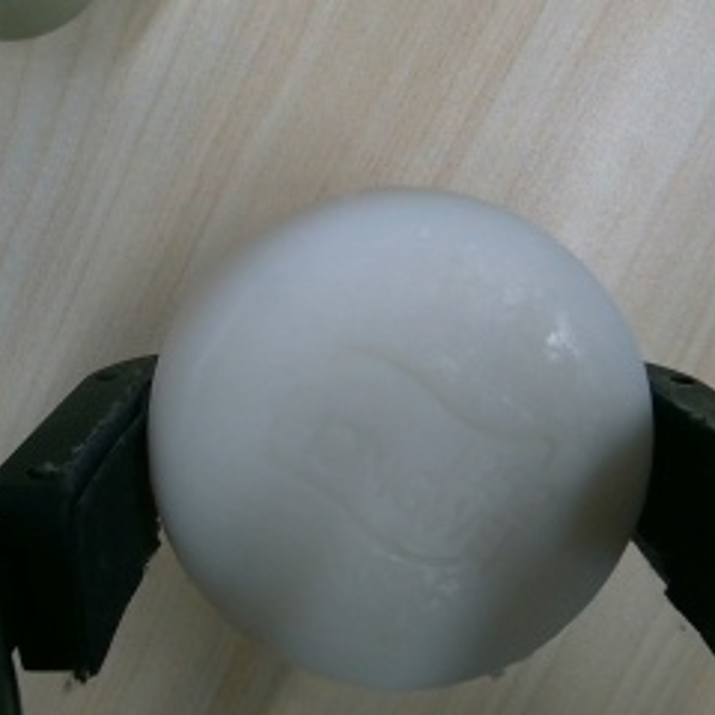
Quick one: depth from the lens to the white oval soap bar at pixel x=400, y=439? Around 74 mm.
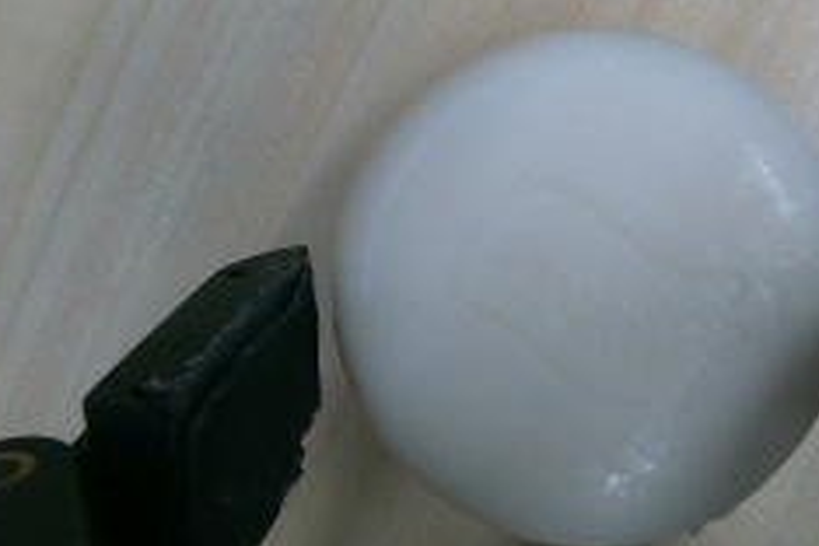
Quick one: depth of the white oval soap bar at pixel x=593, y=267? Around 90 mm.
